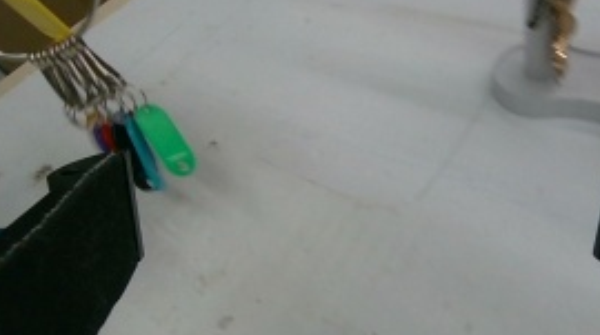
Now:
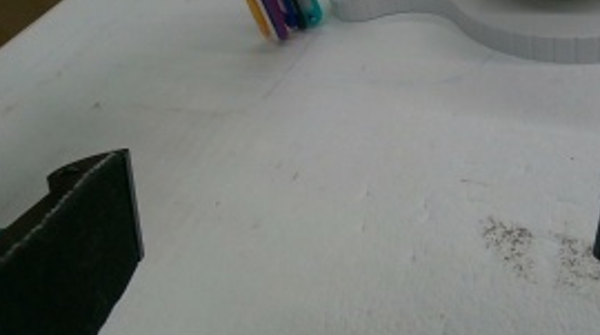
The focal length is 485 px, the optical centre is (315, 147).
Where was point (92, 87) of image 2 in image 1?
[205, 115]
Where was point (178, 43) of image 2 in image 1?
[302, 81]
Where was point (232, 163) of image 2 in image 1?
[388, 282]
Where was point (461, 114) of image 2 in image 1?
out of view
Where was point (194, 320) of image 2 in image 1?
out of view
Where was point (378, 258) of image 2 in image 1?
out of view
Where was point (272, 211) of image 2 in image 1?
out of view
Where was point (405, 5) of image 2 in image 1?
[589, 113]
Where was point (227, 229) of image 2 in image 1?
out of view
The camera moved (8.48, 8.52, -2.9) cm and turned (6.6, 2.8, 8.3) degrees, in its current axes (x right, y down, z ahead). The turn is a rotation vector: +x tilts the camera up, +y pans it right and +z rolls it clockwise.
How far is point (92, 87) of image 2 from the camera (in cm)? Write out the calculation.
Match in image 1: (205, 115)
Lens distortion: small
Without the rotation = (205, 115) rotated by (-6.6, -2.8, -8.3) degrees = (180, 189)
Shift in y = 189 - 87 = 102 px
Pixels from centre = 189 - 147 = 42 px
Depth = (focal length * move down - pixels from centre * move ahead) / shift = (485 * 8.52 - 42 * (-2.9)) / 102 = (4132.2 - (-121.8)) / 102 = 4254 / 102 = 41.7 cm
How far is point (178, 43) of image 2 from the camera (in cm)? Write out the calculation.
Match in image 1: (302, 81)
Lens distortion: small
Without the rotation = (302, 81) rotated by (-6.6, -2.8, -8.3) degrees = (273, 141)
Shift in y = 141 - 43 = 98 px
Pixels from centre = 141 - 147 = -6 px
Depth = (focal length * move down - pixels from centre * move ahead) / shift = (485 * 8.52 - (-6) * (-2.9)) / 98 = (4132.2 - 17.4) / 98 = 4114.8 / 98 = 42.0 cm
